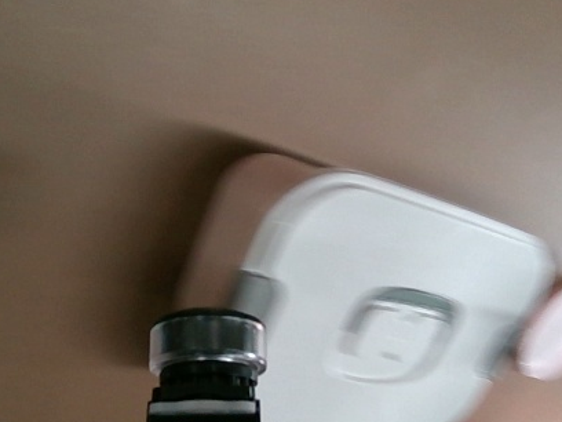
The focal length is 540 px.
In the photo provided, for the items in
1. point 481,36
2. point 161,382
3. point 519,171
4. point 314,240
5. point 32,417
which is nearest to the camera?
point 161,382

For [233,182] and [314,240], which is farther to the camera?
[233,182]

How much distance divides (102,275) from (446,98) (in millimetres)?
397

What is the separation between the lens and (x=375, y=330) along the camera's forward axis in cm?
44.5

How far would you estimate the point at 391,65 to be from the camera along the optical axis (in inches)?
21.24

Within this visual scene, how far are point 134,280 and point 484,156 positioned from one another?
16.73 inches

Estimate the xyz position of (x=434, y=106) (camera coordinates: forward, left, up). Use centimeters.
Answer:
(58.4, -16.0, 10.8)

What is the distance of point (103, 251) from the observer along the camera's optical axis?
0.472 meters

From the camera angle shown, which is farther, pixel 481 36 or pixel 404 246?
pixel 481 36

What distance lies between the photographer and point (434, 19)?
54.2cm

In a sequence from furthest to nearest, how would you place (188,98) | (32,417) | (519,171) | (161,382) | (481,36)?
(519,171)
(481,36)
(32,417)
(188,98)
(161,382)

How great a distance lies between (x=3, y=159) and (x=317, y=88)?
11.03 inches

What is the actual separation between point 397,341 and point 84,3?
36.7 cm

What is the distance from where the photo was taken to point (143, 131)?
17.70 inches

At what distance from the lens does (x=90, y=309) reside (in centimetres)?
48.6

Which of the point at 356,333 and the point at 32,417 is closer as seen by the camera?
the point at 356,333

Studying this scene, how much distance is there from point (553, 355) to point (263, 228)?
747 millimetres

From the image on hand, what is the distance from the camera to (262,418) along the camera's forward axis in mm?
426

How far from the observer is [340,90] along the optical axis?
0.524 metres

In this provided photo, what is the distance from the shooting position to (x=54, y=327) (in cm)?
47.6

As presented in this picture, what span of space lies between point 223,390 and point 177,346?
0.019m

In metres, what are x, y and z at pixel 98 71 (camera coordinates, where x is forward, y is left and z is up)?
(0.415, 0.142, 0.108)

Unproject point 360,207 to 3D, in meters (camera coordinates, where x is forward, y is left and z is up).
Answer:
(0.386, -0.056, 0.002)
